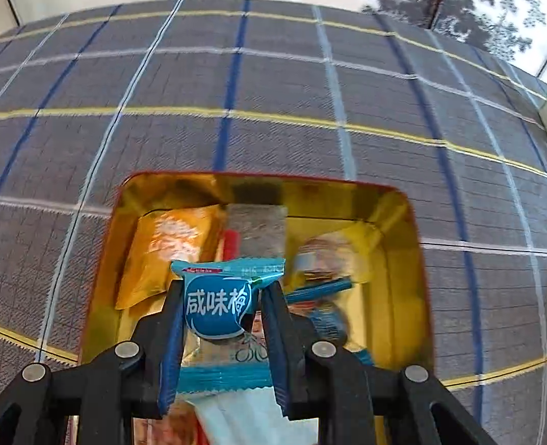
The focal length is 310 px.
<question>How long would a straight line from the spot at (361, 136) to the spot at (379, 294) be?
Options: 14 cm | 25 cm</question>
<answer>14 cm</answer>
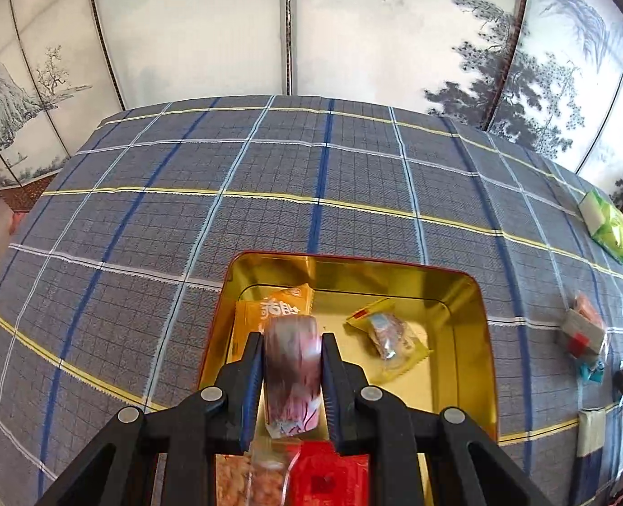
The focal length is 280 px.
<question>How long would a straight line from the spot at (232, 464) to the spot at (232, 235) be?
Options: 3 cm | 19 cm | 6 cm | 10 cm</question>
<answer>19 cm</answer>
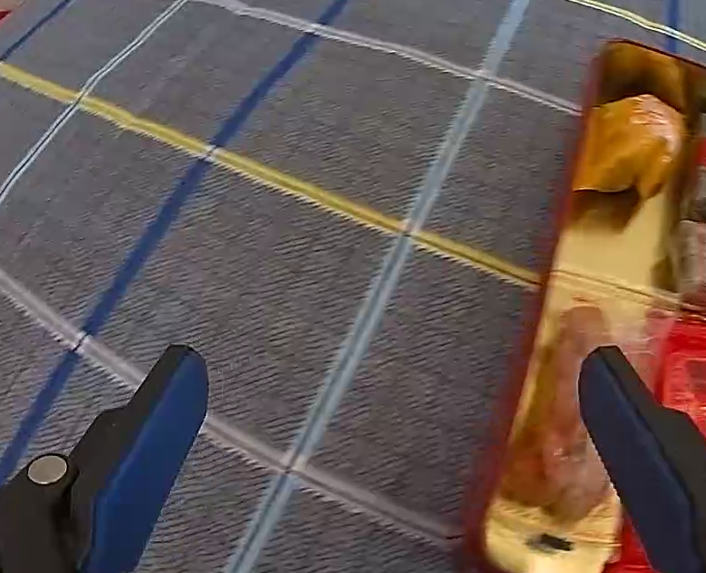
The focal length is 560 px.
<question>How long would a straight line from the spot at (635, 443) to the spot at (459, 494) be?
Options: 8 cm | 5 cm | 12 cm | 3 cm</question>
<answer>12 cm</answer>
